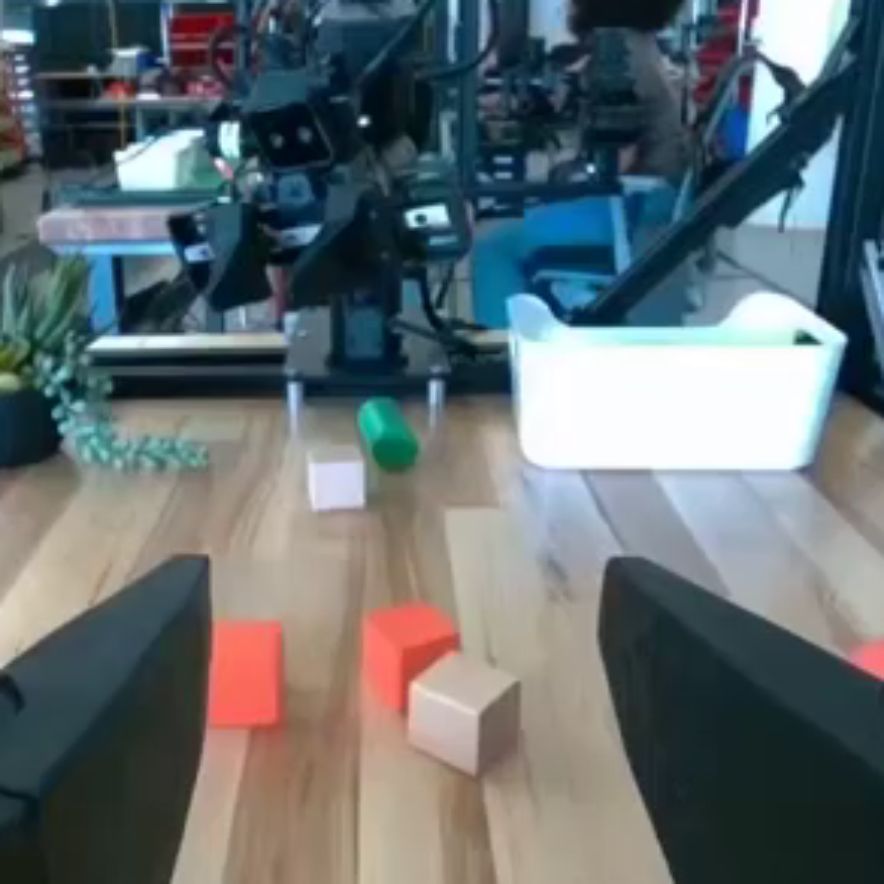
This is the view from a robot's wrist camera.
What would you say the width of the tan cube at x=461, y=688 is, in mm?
Approx. 42 millimetres.
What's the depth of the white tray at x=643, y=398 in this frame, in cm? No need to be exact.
Approx. 59 centimetres.
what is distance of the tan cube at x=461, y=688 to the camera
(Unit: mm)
Approx. 363 millimetres.
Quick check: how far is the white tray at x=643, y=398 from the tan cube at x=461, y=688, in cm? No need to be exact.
Approx. 29 centimetres.
